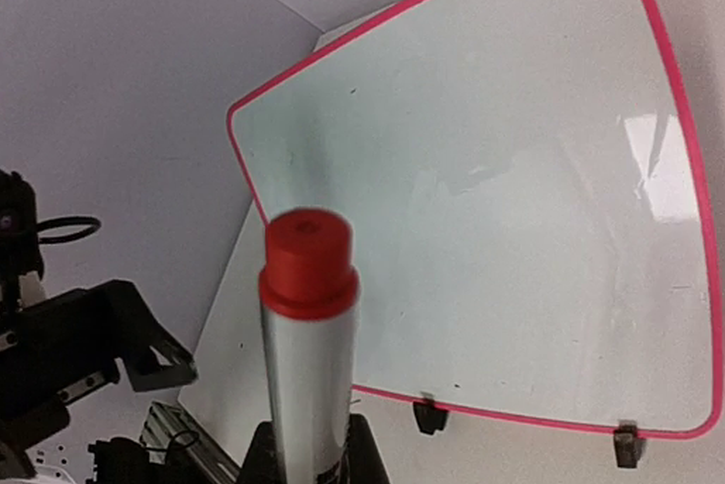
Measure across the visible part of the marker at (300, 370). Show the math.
Real size ≈ 1.1 cm
Opposite edges: (267, 370), (351, 370)
Size in the image = 351 - 267 = 84 px
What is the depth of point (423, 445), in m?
0.363
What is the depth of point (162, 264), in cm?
74.5
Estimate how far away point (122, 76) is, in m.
0.711
